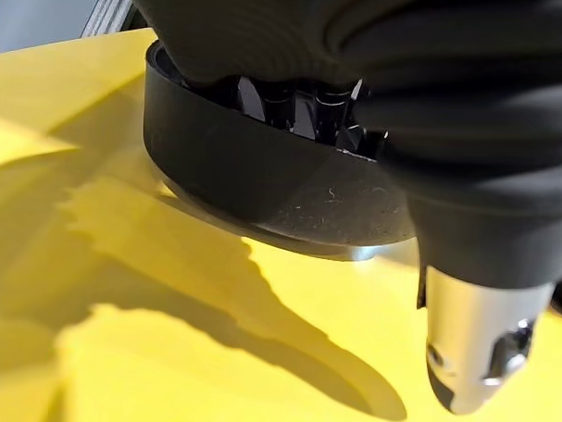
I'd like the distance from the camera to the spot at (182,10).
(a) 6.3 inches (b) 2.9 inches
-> (b) 2.9 inches
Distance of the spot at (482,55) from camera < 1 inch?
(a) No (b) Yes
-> (a) No
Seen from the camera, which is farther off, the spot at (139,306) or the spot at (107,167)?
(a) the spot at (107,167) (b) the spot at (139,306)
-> (a) the spot at (107,167)
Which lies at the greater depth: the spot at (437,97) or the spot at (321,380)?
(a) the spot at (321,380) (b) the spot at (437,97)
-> (a) the spot at (321,380)
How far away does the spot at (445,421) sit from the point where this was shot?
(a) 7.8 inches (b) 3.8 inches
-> (b) 3.8 inches
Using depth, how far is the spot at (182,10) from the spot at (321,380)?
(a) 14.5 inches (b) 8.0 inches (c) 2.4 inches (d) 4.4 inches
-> (d) 4.4 inches
